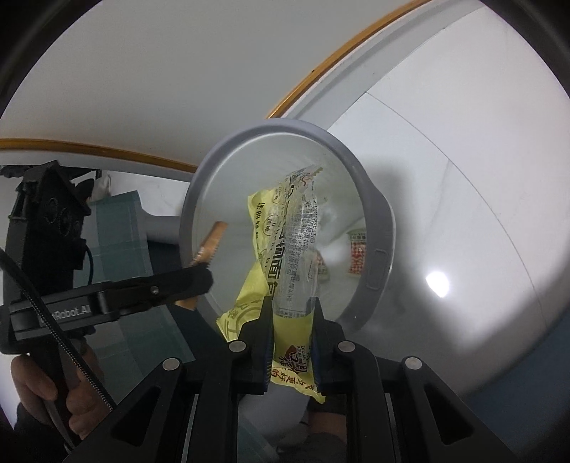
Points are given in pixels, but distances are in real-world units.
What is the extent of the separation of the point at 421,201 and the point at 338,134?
6.50 inches

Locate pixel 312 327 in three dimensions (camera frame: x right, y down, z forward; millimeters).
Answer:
(10, 36, 94)

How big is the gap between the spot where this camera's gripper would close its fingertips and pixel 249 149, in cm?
13.3

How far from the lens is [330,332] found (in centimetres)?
8.9

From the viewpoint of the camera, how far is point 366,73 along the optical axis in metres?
0.256

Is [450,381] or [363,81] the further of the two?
[363,81]

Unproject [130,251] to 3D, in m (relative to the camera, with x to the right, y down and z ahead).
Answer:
(-0.258, 0.008, 0.284)

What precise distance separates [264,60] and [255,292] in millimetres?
242

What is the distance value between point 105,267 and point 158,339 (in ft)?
0.439

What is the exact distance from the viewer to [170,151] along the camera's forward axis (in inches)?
8.48

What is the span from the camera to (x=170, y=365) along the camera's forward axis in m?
0.063

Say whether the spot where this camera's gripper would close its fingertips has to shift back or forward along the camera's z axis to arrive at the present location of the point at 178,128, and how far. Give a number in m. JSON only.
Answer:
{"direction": "forward", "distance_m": 0.067}

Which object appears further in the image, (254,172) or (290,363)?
(254,172)

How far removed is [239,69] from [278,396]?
42.8 centimetres

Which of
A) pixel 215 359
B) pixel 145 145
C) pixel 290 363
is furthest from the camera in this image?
pixel 145 145

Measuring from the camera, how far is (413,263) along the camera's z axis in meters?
0.267

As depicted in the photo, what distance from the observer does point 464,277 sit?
0.227 m

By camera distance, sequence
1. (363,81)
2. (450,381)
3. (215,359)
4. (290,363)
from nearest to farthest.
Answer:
1. (215,359)
2. (290,363)
3. (450,381)
4. (363,81)

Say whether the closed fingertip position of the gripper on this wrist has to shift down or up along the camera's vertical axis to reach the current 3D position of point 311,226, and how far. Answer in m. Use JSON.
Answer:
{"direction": "up", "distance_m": 0.047}

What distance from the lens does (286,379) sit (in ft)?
0.319

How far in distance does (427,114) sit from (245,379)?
0.369 metres

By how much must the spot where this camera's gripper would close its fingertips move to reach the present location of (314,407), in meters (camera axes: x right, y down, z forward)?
(0.037, 0.222, 0.154)

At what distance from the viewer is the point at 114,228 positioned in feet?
0.888

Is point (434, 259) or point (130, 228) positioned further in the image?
point (130, 228)

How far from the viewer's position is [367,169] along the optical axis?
11.63 inches

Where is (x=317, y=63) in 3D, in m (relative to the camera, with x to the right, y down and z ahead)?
(0.036, -0.242, 0.214)

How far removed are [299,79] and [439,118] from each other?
0.210m
